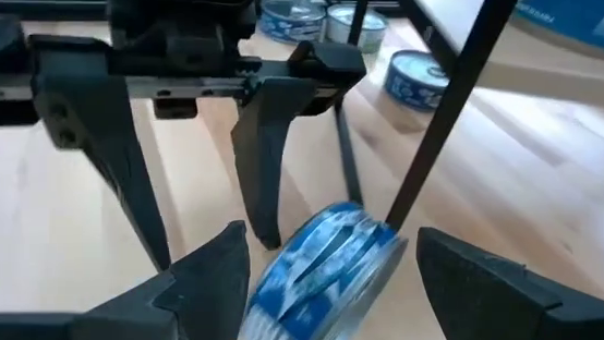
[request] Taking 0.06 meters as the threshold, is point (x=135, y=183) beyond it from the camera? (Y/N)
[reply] Y
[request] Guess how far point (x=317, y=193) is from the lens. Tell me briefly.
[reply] From the lens, point (x=317, y=193) is about 0.277 meters away.
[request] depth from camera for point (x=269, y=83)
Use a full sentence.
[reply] The estimated depth of point (x=269, y=83) from the camera is 0.161 meters.
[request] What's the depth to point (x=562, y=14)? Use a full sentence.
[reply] The estimated depth of point (x=562, y=14) from the camera is 0.155 meters.
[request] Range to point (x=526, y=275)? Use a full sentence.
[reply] The distance from the camera to point (x=526, y=275) comes out to 0.071 meters.
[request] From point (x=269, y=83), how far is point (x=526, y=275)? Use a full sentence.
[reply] The direct distance between point (x=269, y=83) and point (x=526, y=275) works out to 0.124 meters.
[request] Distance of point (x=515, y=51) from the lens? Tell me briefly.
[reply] Point (x=515, y=51) lies at roughly 0.149 meters from the camera.
